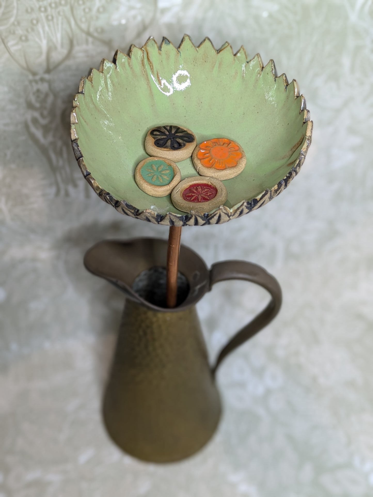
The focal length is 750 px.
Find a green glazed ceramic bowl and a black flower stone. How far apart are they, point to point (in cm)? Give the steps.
Green glazed ceramic bowl: pixel (196, 109), depth ≈ 59.9 cm
Black flower stone: pixel (171, 137), depth ≈ 57.1 cm
Difference across the image ≈ 3.3 cm
Depth difference = 59.9 − 57.1 = 2.8 cm
Distance = √(difference across the image² + depth difference²) = √(3.3² + 2.8²) = 4.3 cm
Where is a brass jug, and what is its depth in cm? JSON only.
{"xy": [166, 347], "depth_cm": 66.3}
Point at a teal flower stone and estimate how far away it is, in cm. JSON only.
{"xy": [157, 173], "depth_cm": 55.6}
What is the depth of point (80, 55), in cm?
65.6
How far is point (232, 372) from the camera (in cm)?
84.5
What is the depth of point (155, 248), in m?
0.673
